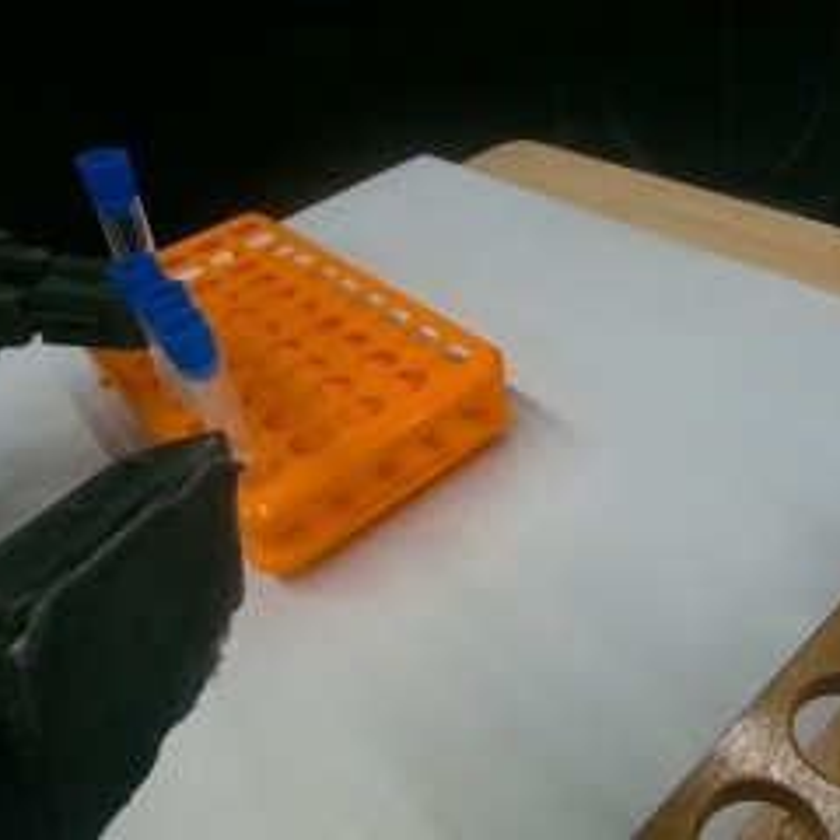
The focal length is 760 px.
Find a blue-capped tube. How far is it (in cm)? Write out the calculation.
Location: (106, 173)
Opposite edges: (99, 147), (130, 255)
Apparent size = sqrt((130 - 99)^2 + (255 - 147)^2) = 112 px
True size: about 3.7 cm
Distance from the camera = focal length * true size / apparent size = 760 * 3.7 / 112 = 25.1 cm
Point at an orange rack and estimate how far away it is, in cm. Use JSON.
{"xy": [369, 383], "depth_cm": 31.2}
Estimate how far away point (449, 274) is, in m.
0.468
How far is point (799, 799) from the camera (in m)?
0.134
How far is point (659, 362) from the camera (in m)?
0.373
